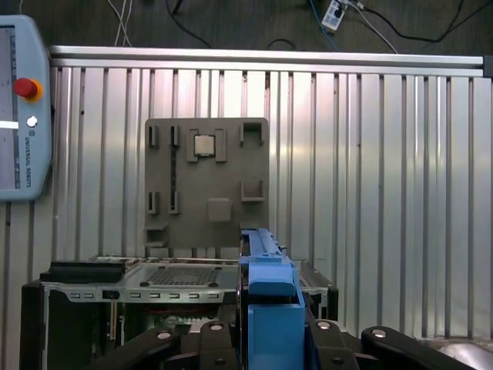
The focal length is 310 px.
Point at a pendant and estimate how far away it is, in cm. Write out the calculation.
Position in the image: (39, 131)
Edge pixels: (25, 15), (25, 200)
Apparent span = 200 - 15 = 185 px
Real span ≈ 29.6 cm
Depth = focal length * real span / apparent span = 310 * 29.6 / 185 = 49.6 cm
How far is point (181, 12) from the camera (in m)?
1.374
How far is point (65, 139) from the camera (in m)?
0.522
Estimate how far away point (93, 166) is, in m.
0.521
